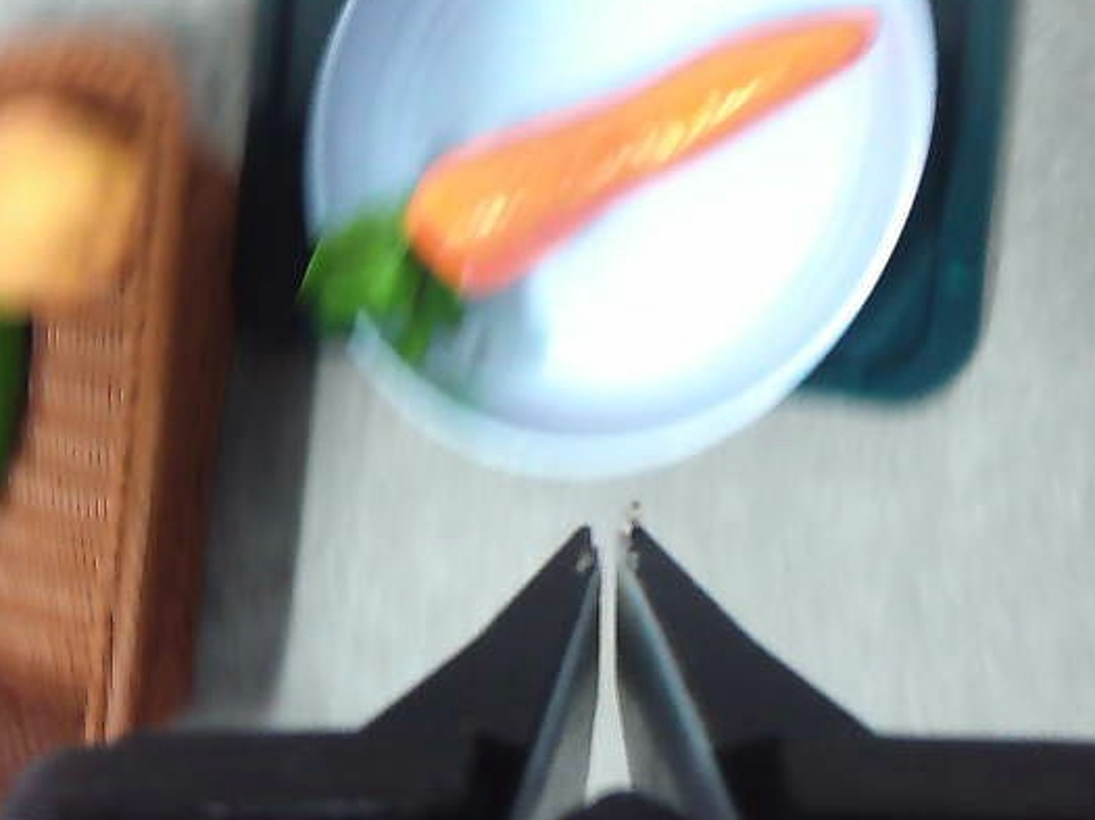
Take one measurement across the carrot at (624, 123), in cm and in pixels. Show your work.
Actual size ~ 12.2 cm
Endpoints: (419, 257), (783, 21)
Size in pixels = sqrt((783 - 419)**2 + (257 - 21)**2) = 434 px
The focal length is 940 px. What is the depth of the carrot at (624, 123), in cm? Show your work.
Distance from the camera = focal length * actual size / size in pixels = 940 * 12.2 / 434 = 26.4 cm
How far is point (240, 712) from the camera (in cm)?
36.6
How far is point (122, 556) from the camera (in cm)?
29.9
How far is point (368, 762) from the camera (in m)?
0.056
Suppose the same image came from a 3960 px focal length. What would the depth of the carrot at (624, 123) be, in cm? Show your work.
Distance from the camera = focal length * actual size / size in pixels = 3960 * 12.2 / 434 = 111.3 cm
